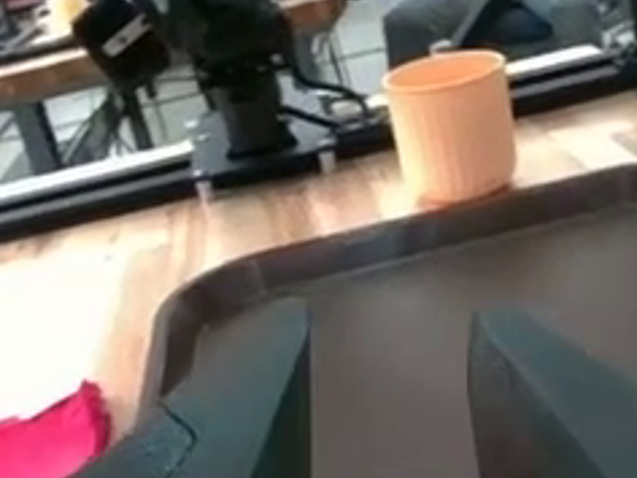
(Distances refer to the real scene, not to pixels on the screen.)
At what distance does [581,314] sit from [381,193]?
250 millimetres

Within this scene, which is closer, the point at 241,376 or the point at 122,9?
the point at 241,376

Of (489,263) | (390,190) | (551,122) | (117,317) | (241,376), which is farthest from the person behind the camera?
(551,122)

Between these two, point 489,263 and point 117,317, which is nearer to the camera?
point 489,263

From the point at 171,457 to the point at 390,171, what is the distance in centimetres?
64.9

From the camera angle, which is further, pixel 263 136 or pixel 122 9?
pixel 263 136

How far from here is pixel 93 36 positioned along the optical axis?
1.897 ft

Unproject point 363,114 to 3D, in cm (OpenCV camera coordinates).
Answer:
(4.0, -11.2, 78.5)

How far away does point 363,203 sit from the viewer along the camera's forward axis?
0.659m

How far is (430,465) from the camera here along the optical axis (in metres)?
0.372

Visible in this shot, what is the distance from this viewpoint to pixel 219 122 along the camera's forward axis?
851 mm

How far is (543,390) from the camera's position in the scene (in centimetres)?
8.1

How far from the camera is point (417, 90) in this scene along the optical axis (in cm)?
58.8

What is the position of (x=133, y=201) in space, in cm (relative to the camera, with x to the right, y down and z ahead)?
(-16.2, -3.4, 76.4)

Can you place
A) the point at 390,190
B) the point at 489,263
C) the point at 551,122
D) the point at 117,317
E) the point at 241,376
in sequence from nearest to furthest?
the point at 241,376 → the point at 489,263 → the point at 117,317 → the point at 390,190 → the point at 551,122

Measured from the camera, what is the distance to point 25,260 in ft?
2.341

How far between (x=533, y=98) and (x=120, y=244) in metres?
0.373

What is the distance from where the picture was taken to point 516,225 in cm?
55.5

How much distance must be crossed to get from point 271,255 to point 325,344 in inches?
3.80

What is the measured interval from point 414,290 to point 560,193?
12.1 cm

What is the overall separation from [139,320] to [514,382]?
499 millimetres

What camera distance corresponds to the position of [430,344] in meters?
0.456

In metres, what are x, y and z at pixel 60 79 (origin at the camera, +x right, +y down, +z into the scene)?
(-0.497, -0.308, 1.671)
